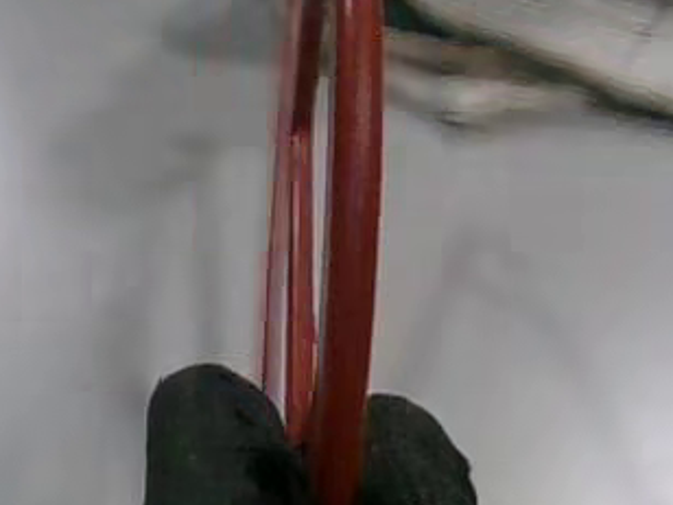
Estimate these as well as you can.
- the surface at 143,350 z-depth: 231 millimeters
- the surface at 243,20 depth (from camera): 440 millimeters
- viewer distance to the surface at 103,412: 210 millimeters
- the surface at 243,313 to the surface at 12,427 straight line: 71 millimeters
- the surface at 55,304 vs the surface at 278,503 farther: The surface at 55,304
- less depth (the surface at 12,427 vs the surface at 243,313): The surface at 12,427
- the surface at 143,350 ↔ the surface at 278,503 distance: 172 millimeters
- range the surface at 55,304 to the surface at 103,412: 51 millimeters
